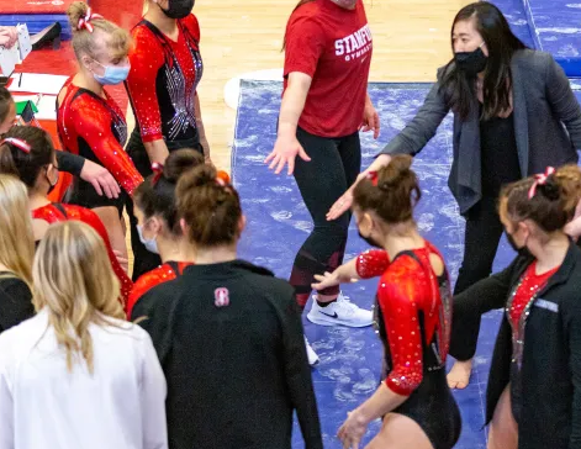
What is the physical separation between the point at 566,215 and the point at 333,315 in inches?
144

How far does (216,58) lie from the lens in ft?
50.0

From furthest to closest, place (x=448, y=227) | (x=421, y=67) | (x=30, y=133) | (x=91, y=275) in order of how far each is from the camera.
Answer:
(x=421, y=67), (x=448, y=227), (x=30, y=133), (x=91, y=275)

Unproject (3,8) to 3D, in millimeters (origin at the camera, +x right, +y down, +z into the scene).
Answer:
(-1709, -1287, 15015)

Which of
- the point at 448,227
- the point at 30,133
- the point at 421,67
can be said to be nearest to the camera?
the point at 30,133

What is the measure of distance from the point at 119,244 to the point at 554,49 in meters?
4.83

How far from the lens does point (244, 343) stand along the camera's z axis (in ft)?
20.6

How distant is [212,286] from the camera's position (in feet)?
20.4

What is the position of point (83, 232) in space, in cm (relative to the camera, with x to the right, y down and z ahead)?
(-49, 2, 602)

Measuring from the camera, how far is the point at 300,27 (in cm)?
907

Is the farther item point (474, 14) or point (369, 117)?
point (369, 117)

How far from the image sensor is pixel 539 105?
854cm

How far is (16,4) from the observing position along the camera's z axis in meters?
15.2

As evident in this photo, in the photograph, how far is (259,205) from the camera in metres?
11.7

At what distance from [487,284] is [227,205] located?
50.2 inches

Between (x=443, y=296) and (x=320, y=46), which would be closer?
(x=443, y=296)

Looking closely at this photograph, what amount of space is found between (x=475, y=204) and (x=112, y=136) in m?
1.30

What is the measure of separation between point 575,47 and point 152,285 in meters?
7.41

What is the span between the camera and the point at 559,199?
6555 millimetres

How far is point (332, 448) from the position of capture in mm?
8917

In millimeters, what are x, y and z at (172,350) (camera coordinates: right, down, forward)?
(-296, 315, 6320)

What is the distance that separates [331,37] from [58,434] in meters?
3.37

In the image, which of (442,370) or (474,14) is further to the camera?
(474,14)
